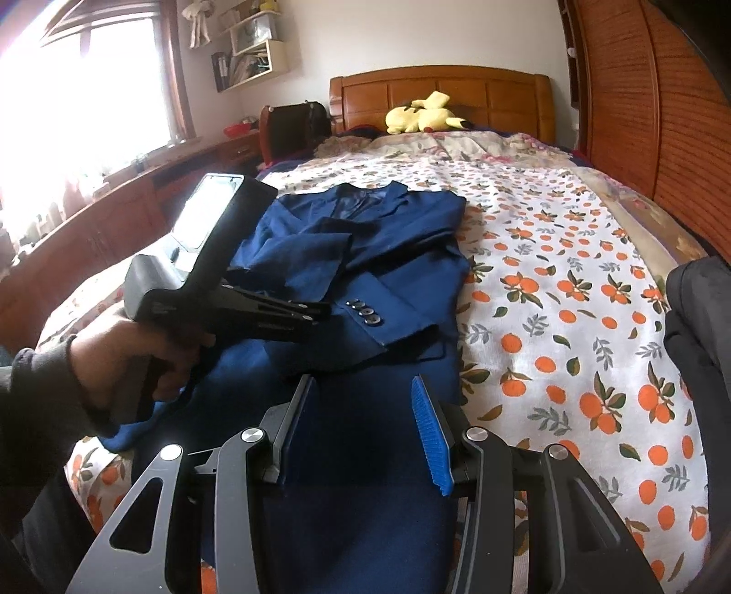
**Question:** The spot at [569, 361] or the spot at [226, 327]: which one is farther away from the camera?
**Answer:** The spot at [569, 361] is the more distant one.

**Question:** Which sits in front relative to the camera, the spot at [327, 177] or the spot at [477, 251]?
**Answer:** The nearer one is the spot at [477, 251].

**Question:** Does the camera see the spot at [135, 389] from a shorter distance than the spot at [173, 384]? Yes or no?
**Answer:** yes

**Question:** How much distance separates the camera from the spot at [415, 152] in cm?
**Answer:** Looks like 117.5cm.

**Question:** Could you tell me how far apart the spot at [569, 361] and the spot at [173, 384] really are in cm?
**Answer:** That's roughly 32.9cm.

